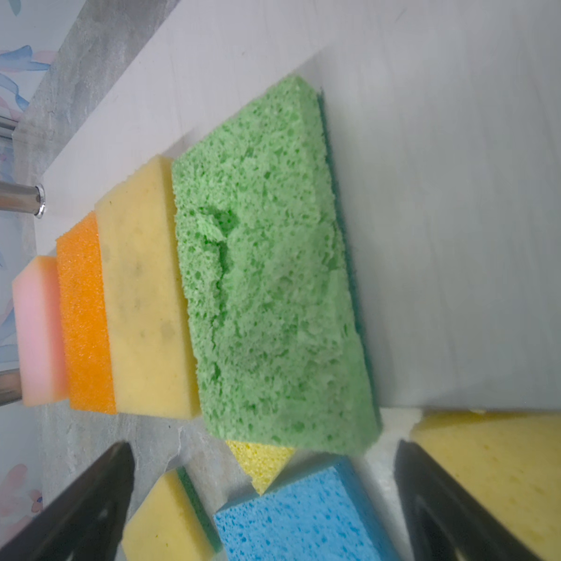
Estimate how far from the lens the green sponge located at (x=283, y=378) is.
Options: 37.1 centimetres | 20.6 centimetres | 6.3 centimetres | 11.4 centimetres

11.4 centimetres

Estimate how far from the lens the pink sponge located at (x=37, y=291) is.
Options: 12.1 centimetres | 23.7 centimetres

23.7 centimetres

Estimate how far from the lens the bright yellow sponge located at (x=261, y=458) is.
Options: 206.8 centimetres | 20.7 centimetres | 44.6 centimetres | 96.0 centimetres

20.7 centimetres

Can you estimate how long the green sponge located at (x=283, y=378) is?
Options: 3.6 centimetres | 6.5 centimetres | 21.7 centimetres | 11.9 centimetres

11.9 centimetres

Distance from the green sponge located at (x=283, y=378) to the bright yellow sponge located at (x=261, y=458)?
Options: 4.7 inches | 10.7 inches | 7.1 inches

4.7 inches

